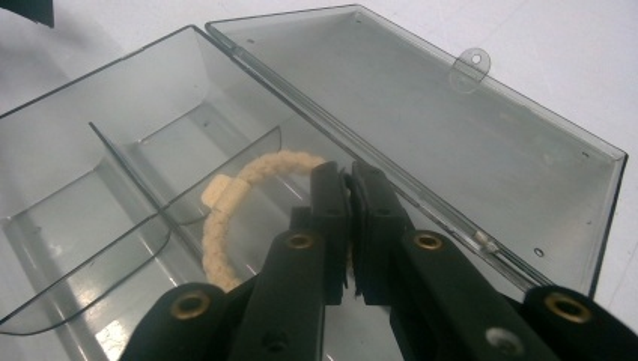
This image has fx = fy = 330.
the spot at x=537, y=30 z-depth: 225 mm
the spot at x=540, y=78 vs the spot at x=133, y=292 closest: the spot at x=133, y=292
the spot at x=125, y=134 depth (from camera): 170 mm
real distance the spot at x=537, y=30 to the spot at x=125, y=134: 271 mm
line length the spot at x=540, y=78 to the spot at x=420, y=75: 75 mm
